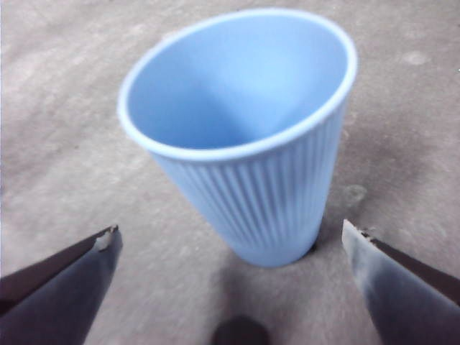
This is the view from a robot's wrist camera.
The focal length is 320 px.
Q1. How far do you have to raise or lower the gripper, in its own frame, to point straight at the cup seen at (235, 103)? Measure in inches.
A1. 1.8 up

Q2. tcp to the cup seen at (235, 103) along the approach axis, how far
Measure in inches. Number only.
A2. 1.6

